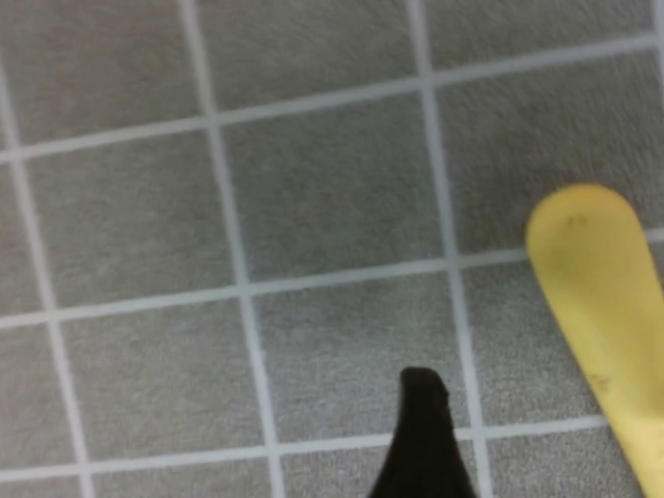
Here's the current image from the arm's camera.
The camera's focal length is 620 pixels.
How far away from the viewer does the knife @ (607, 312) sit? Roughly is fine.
14 centimeters
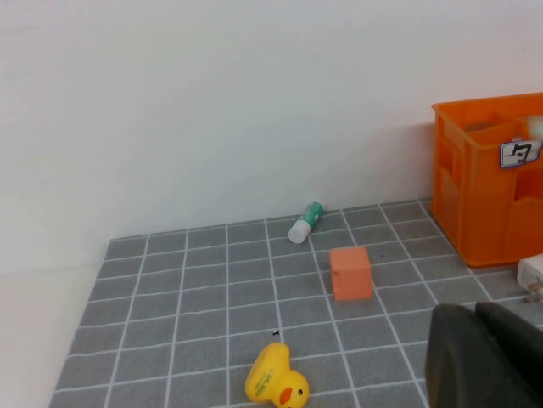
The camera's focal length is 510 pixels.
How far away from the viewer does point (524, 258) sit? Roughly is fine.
52 centimeters
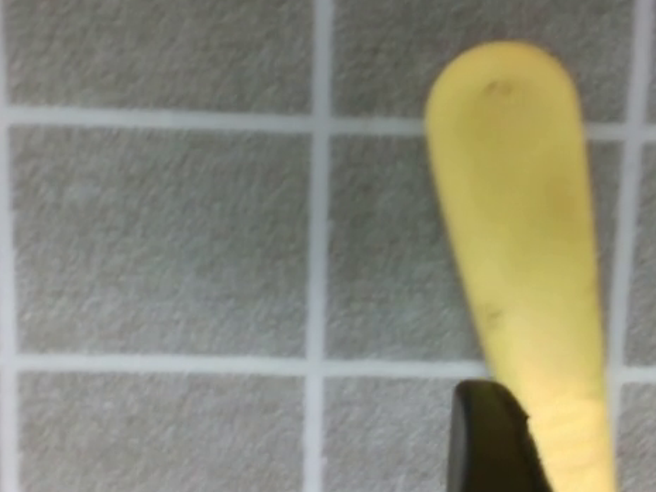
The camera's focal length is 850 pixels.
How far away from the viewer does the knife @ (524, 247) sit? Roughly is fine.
14 centimeters
